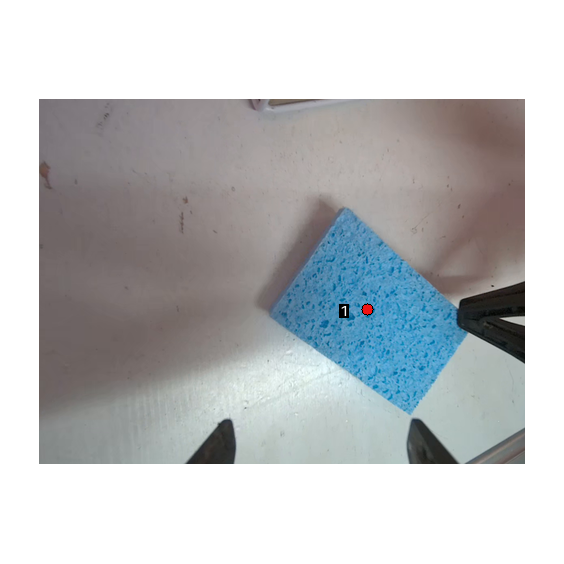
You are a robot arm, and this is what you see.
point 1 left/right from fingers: 31 mm to the right
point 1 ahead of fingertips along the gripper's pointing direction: 86 mm
